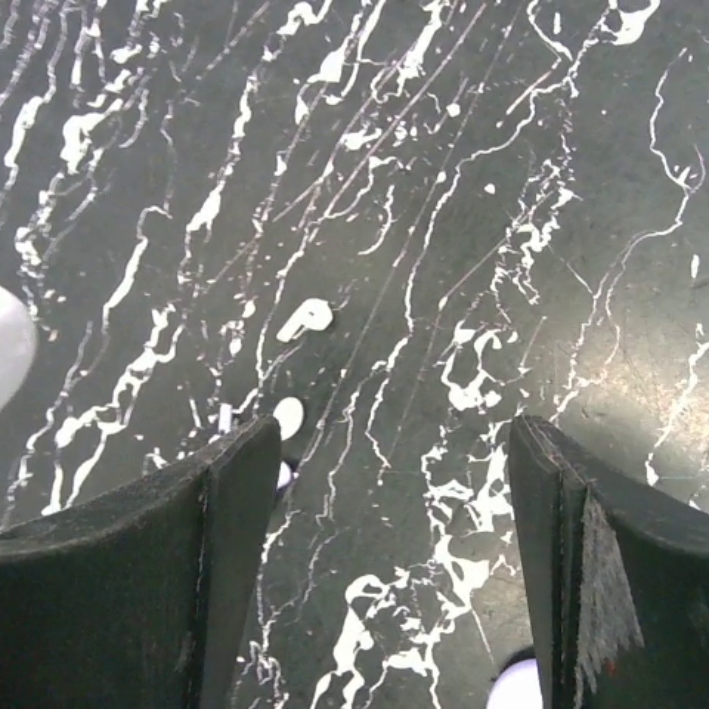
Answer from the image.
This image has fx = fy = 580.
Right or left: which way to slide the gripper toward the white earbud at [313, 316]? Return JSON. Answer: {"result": "left"}
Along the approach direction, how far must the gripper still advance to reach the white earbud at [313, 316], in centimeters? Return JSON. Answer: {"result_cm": 12.8}
